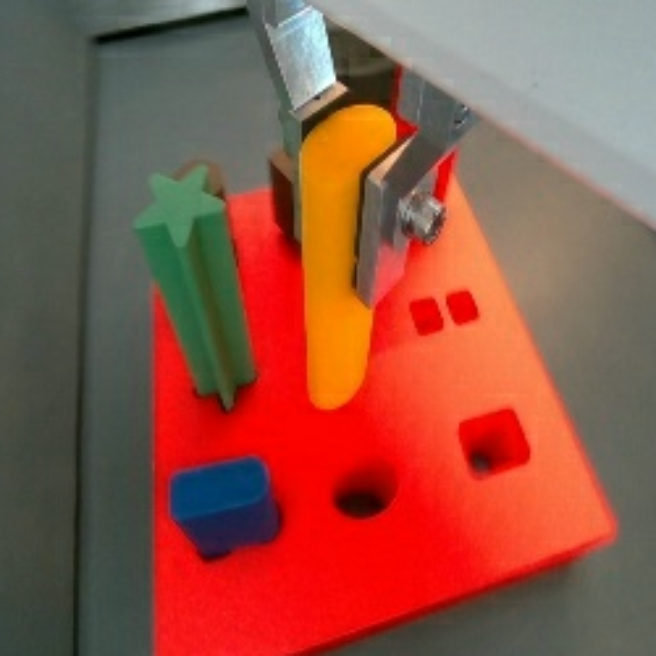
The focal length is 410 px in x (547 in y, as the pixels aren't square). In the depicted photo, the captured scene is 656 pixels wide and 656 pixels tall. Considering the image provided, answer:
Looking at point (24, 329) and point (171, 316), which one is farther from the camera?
point (24, 329)

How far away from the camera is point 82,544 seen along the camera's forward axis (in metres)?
0.246

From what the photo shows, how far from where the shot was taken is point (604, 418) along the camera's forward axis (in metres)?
0.291

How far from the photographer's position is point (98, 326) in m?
0.315

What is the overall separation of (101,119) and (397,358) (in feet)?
1.245

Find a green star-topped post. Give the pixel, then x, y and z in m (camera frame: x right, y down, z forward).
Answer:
(198,284), at (-0.053, -0.013, 0.167)

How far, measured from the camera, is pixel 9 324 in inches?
10.39

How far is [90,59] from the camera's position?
468 millimetres

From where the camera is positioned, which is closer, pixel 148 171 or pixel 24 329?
pixel 24 329

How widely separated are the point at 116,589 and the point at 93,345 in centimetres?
13.9

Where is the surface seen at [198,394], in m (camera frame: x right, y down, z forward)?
(-0.075, 0.029, 0.236)

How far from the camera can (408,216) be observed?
110 mm

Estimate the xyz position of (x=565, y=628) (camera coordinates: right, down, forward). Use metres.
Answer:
(0.135, 0.129, 0.233)

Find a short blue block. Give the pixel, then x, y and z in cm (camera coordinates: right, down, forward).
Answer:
[224,505], at (-4.1, 5.2, 16.0)

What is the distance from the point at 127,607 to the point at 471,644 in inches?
7.74

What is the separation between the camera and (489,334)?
0.260 m

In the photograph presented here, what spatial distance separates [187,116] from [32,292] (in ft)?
0.713

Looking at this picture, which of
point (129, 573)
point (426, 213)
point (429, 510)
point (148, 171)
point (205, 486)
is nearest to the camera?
point (426, 213)

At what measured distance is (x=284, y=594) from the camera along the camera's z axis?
0.193 meters
